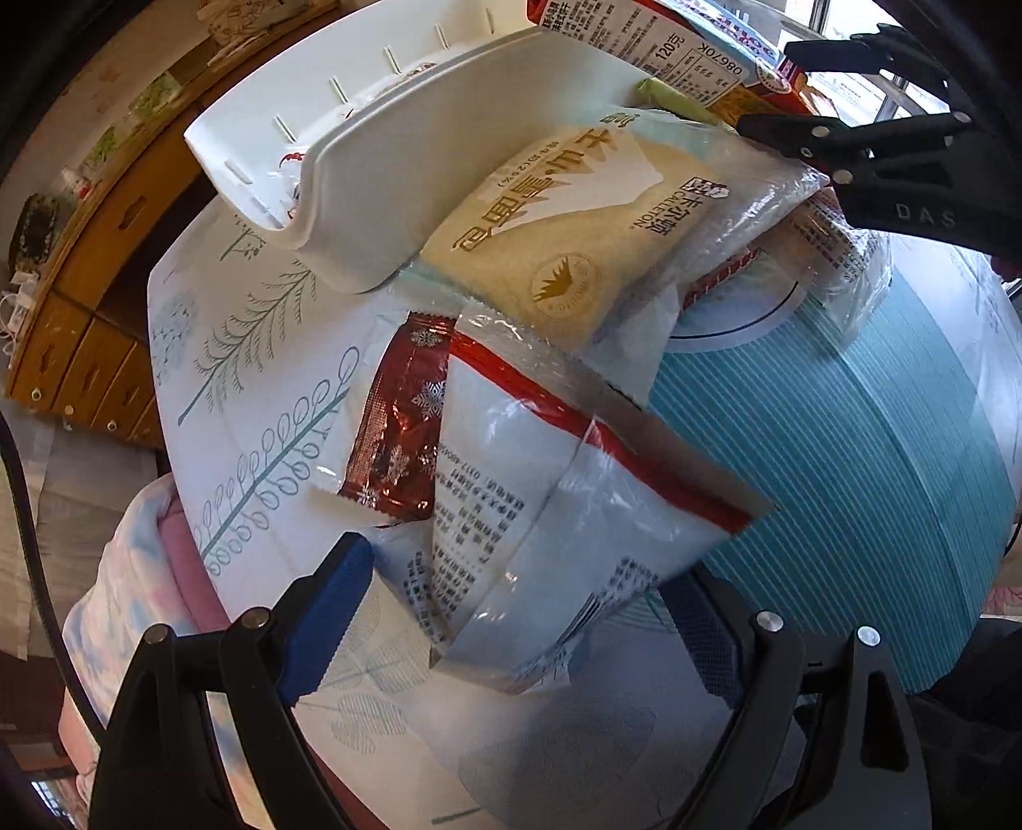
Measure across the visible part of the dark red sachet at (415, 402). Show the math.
True size ~ 7.9 cm
Endpoints: (382, 512), (442, 315)
Apparent size = sqrt((442 - 382)**2 + (512 - 315)**2) = 206 px
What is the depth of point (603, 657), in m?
0.122
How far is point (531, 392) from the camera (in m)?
0.095
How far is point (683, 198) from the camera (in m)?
0.098
